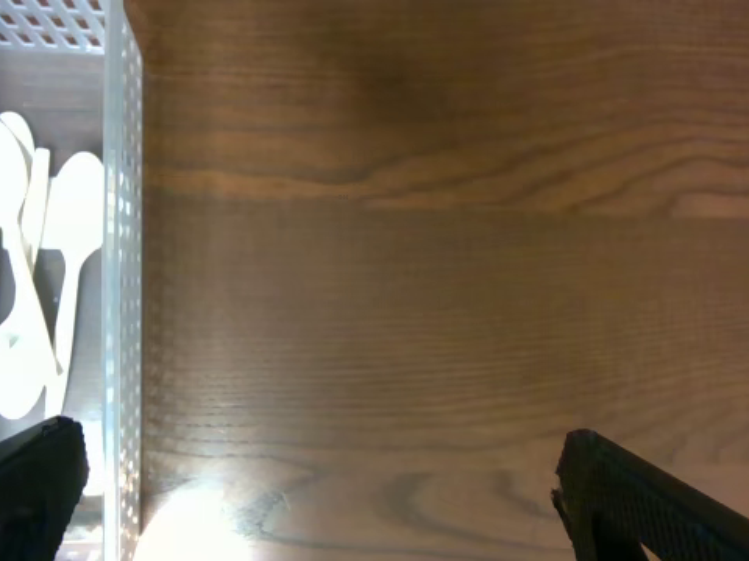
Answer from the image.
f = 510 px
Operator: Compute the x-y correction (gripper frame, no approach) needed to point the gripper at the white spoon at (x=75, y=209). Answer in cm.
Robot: Left by 15.3 cm, then down by 2.0 cm.
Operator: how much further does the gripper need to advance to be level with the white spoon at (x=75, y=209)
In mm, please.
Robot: 230 mm.
